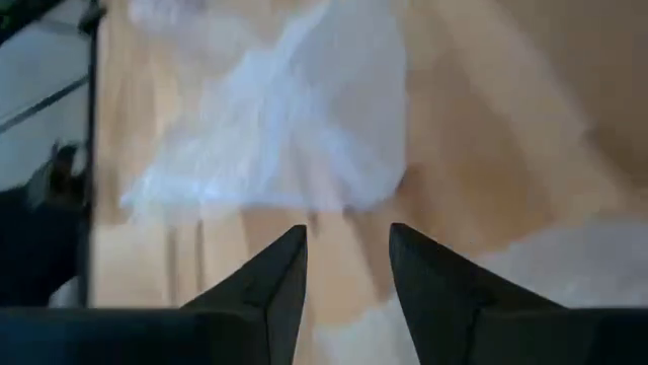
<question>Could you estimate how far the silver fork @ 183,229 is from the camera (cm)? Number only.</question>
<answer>not found</answer>
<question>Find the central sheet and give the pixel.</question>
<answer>339,132</answer>
